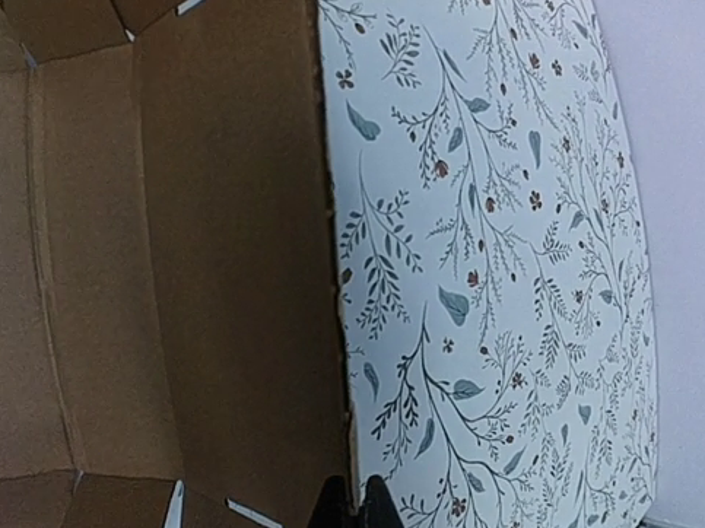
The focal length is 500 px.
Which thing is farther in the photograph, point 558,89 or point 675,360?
point 675,360

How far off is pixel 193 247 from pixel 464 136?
235 mm

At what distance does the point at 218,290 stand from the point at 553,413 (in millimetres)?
355

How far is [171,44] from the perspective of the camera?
150 mm

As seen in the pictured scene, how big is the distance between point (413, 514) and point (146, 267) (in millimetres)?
239

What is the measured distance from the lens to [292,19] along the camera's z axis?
111mm

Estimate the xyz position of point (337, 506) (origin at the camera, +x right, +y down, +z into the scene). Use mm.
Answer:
(-2, 42, 79)

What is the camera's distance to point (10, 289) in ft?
0.521

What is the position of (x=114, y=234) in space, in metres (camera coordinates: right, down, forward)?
(-0.090, -0.011, 0.173)

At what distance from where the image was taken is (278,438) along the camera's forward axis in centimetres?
13.0

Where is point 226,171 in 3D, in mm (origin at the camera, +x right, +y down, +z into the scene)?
(-35, -26, 136)

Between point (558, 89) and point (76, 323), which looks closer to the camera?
point (76, 323)

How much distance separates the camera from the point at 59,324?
17.0 cm

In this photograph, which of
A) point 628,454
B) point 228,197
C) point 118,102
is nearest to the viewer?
point 228,197

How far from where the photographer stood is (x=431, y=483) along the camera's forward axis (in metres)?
0.312

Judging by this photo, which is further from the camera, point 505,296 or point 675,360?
point 675,360

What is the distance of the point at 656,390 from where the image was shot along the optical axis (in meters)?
0.556

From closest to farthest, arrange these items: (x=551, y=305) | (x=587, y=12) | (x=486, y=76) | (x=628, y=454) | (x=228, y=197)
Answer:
(x=228, y=197) → (x=486, y=76) → (x=551, y=305) → (x=587, y=12) → (x=628, y=454)

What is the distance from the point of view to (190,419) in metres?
0.168

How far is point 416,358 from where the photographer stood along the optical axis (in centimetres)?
30.3

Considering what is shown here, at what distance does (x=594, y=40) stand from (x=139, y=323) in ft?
1.751

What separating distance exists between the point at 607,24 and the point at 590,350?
369mm

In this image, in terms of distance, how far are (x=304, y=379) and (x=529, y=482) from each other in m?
0.346
